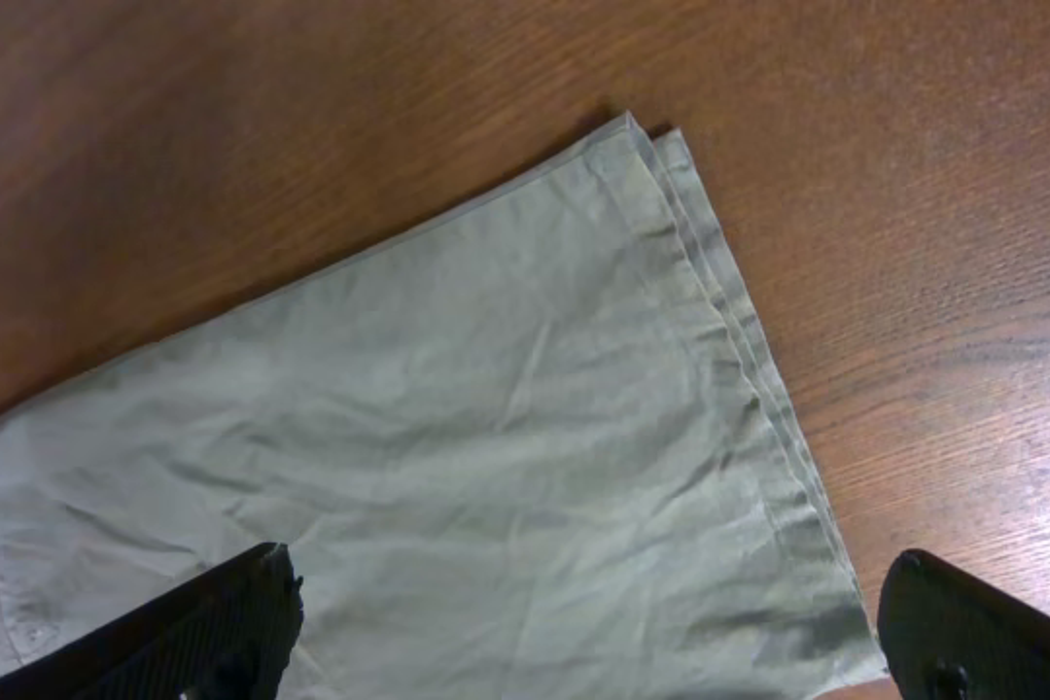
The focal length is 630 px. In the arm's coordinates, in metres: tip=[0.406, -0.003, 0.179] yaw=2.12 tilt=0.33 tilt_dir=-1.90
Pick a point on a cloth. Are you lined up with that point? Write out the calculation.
Cloth: pixel (485, 417)
Where the gripper would land: (683, 355)
Offset right in the image ≈ -0.093 m
Offset up in the image ≈ -0.035 m
Image right, in the arm's axes = (cos(yaw), sin(yaw)) = (cos(2.12), sin(2.12)) = (-0.522, 0.853)
Image up, in the arm's axes = (-sin(yaw), cos(yaw)) = (-0.853, -0.522)
Move = offset right × image right + offset up × image up = -0.093 × (-0.522, 0.853) + (-0.035) × (-0.853, -0.522) = (0.078, -0.061) m
New position = tip + move = (0.406, -0.003) + (0.078, -0.061) = (0.484, -0.064) m
Length of the move = √(0.078² + (-0.061)²) = 0.099 m
Lined up (within 0.02 m)? 0.099 ≥ 0.02, so no
